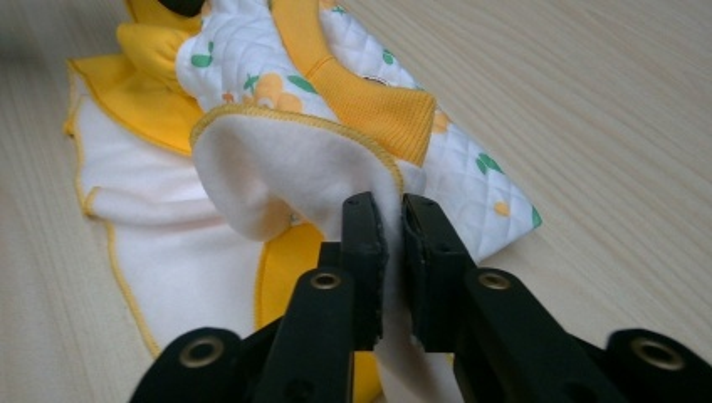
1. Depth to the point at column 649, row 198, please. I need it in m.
The point at column 649, row 198 sits about 0.185 m away.
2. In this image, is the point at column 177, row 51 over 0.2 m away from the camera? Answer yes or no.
No.
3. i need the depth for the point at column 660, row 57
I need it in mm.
I'd say 236 mm.
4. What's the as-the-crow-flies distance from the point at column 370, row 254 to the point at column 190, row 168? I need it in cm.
The distance is about 14.3 cm.
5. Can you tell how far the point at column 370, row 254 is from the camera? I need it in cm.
It's 7.2 cm away.
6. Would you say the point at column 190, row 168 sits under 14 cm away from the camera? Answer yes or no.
No.
